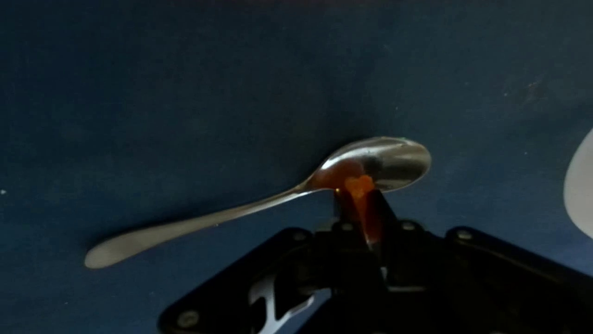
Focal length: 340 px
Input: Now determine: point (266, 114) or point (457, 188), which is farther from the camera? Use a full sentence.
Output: Between point (266, 114) and point (457, 188), the greater distance from the camera belongs to point (457, 188).
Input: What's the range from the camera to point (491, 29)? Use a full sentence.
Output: The estimated depth of point (491, 29) from the camera is 160 mm.
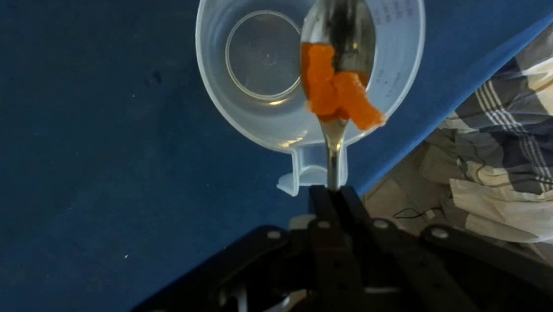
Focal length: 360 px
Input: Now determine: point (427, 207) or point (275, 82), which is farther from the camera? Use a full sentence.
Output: Between point (427, 207) and point (275, 82), the greater distance from the camera belongs to point (427, 207).
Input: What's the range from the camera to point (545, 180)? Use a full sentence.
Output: The estimated depth of point (545, 180) from the camera is 786 mm.
